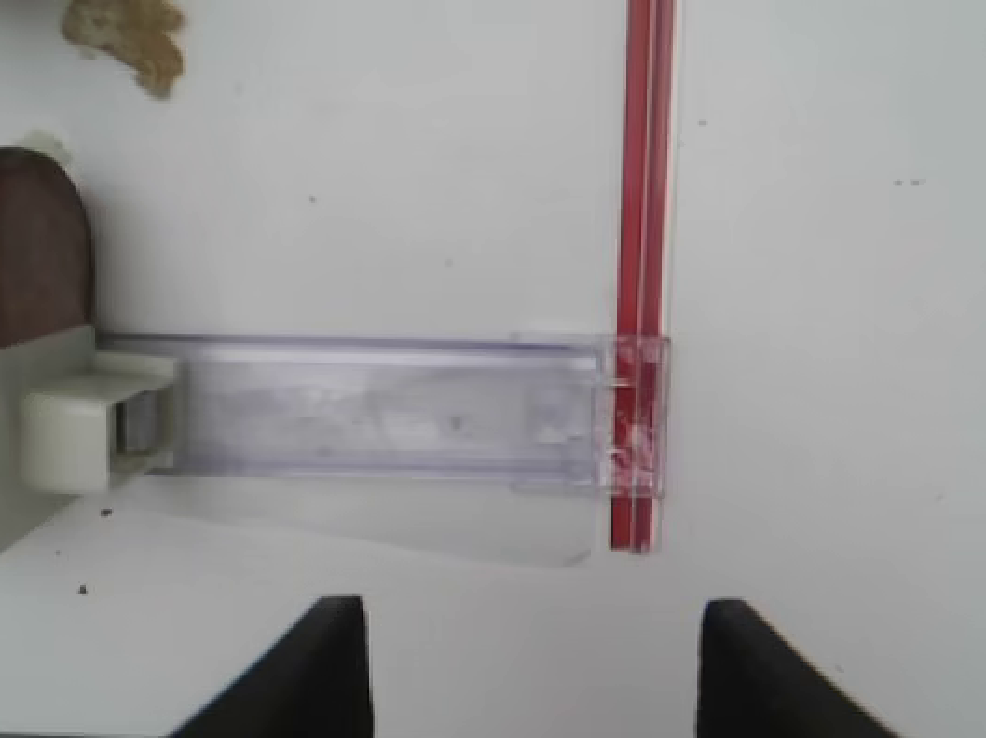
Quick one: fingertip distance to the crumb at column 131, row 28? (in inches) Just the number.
6.6

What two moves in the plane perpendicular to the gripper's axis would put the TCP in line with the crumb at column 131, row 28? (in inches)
left by 3.4; up by 3.1

